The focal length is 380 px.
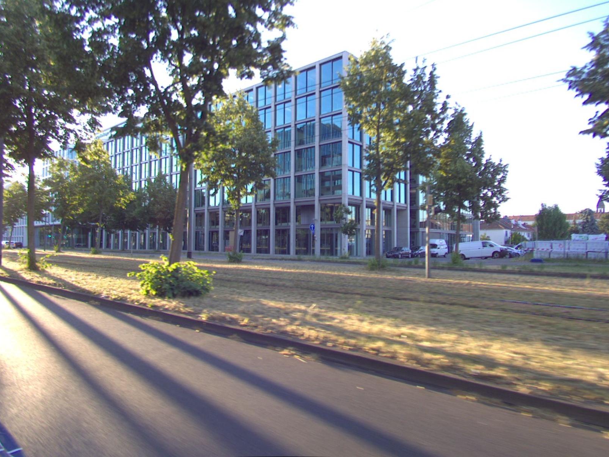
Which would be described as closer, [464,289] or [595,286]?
[464,289]

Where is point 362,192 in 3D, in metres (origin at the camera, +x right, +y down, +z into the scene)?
(7.38, -4.52, 49.28)

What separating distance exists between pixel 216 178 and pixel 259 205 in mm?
31503

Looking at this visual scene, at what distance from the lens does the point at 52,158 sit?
16.5 m

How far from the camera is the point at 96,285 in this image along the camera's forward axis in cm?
1050

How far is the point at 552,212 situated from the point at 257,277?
43836 mm

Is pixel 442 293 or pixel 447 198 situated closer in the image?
pixel 442 293

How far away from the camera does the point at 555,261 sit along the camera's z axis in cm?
3196

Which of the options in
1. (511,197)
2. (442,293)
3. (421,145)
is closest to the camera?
(442,293)

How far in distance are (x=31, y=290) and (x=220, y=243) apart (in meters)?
49.7

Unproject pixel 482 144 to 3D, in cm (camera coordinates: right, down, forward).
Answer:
(1238, -568, 2705)

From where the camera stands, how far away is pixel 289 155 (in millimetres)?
51753

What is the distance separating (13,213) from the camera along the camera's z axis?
176 ft

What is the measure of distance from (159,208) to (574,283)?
160ft

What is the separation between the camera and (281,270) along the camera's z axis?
1771 cm

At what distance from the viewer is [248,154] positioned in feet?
70.6

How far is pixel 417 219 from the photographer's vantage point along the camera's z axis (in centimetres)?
6100

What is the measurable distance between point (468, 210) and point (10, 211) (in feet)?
207

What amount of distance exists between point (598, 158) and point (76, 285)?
91.2 feet

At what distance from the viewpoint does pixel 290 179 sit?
51.7 m

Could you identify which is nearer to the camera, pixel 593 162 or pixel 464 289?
pixel 464 289

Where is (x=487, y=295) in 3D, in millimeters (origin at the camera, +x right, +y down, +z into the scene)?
(4355, 1549, 9322)

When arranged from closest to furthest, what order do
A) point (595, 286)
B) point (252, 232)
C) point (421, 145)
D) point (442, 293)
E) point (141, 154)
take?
point (442, 293)
point (595, 286)
point (421, 145)
point (252, 232)
point (141, 154)
